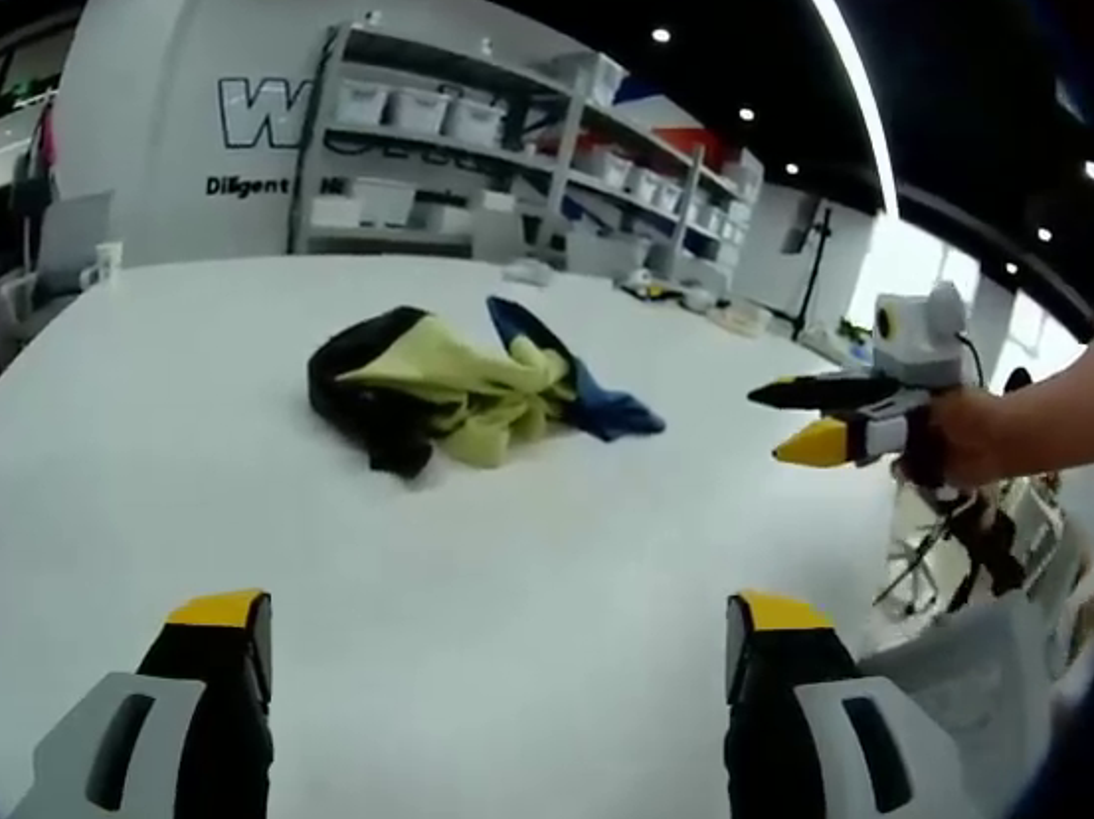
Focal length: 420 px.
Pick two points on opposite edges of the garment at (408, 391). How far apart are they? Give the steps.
True size ≈ 24.1 cm
Opposite edges: (310, 403), (585, 370)
Size in the image = √((585 − 310)² + (403 − 370)²) = 277 px
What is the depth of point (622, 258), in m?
1.663
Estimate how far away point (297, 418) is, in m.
0.319
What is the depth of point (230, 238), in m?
1.967
